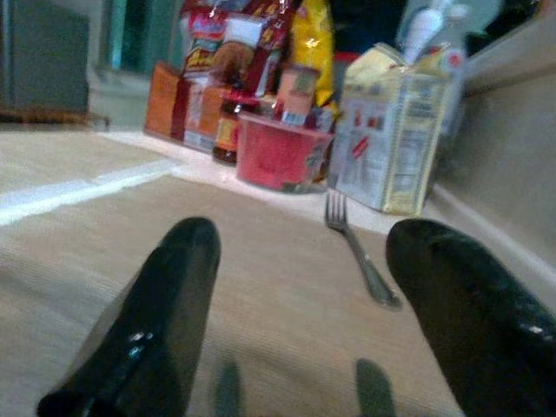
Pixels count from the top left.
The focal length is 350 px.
- Find the distance between the mat at (260,286) and the camera. Round it.
- roughly 21 cm
- Need depth of pixel (408,226) from the camera. Round it.
- roughly 9 cm
- Estimate depth: pixel (341,395). Round it.
- roughly 16 cm
- distance from camera to pixel (5,192)? Round it.
- roughly 25 cm
